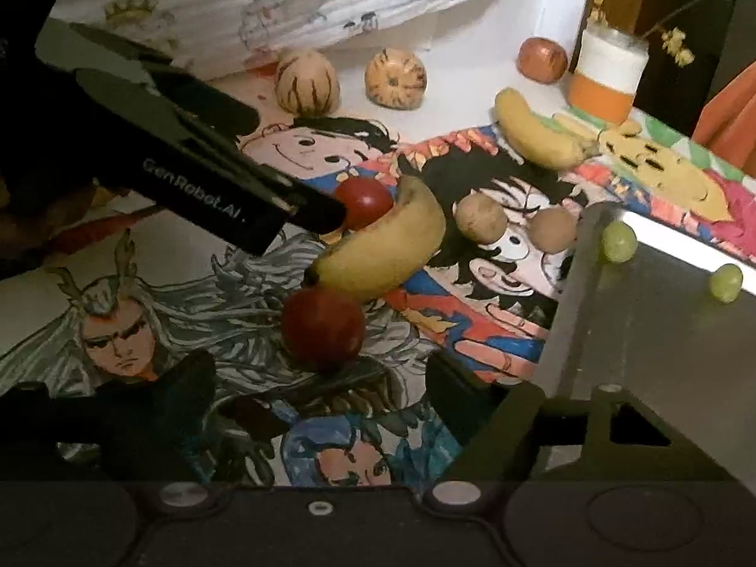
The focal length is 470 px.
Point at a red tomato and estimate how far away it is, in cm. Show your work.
Pixel: (320, 320)
Opposite edges: (281, 328), (364, 328)
Size in pixels = 364 - 281 = 83 px
Actual size ≈ 3.0 cm
Distance from the camera = focal length * actual size / size in pixels = 470 * 3.0 / 83 = 17.0 cm
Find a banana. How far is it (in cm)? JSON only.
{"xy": [372, 261], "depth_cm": 18.7}
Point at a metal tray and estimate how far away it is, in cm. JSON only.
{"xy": [707, 376], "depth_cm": 17.2}
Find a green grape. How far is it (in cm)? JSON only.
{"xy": [618, 236], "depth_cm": 23.8}
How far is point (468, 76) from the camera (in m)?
0.487
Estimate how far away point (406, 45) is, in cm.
45.1
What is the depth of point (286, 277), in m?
0.207
